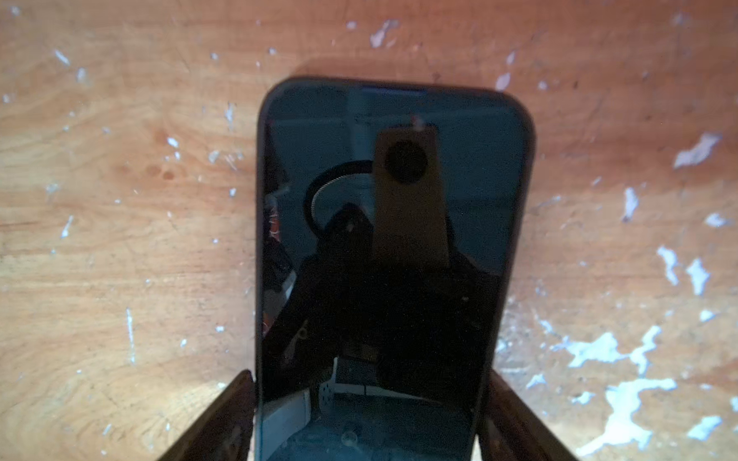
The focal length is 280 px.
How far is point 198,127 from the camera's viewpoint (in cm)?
8.8

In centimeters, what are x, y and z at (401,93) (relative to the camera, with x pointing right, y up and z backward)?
(0.9, 3.5, -7.6)

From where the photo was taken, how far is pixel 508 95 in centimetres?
7.9

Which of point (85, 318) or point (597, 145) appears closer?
point (597, 145)

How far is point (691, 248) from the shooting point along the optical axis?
8.5 centimetres

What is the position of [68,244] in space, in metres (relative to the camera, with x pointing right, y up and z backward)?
(-0.109, -0.005, -0.101)

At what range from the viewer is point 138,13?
82mm

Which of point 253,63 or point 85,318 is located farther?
point 85,318

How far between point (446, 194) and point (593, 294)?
5.8 centimetres

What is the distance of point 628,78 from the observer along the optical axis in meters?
0.076

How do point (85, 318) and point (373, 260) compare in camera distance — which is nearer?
point (373, 260)

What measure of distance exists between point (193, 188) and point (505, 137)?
0.098 metres

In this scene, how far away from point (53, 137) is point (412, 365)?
138 mm

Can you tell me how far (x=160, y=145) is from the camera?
0.296ft

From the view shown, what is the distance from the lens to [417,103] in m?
0.076

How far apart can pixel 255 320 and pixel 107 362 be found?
72mm

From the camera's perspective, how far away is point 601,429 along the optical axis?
10.0 centimetres

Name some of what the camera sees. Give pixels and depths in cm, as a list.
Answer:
- phone case [260, 239]: 8.8 cm
